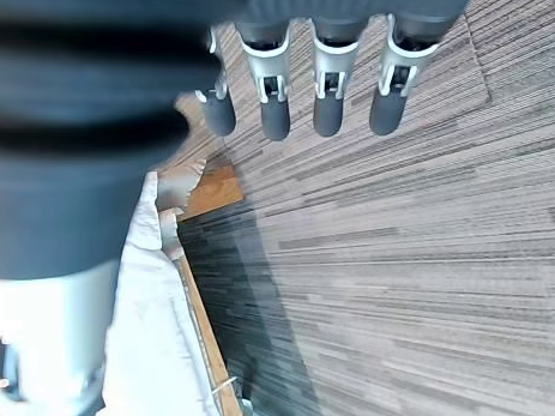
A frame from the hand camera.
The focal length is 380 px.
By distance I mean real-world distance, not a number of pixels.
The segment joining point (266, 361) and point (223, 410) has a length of 0.335 m.
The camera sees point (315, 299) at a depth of 1.055 m.
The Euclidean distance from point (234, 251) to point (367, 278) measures 0.534 m.
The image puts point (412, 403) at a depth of 0.915 m.
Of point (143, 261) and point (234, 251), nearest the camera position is point (143, 261).
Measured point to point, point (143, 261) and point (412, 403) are 0.735 m apart.
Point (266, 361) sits 1.366 m from the camera.
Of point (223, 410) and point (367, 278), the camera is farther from point (223, 410).
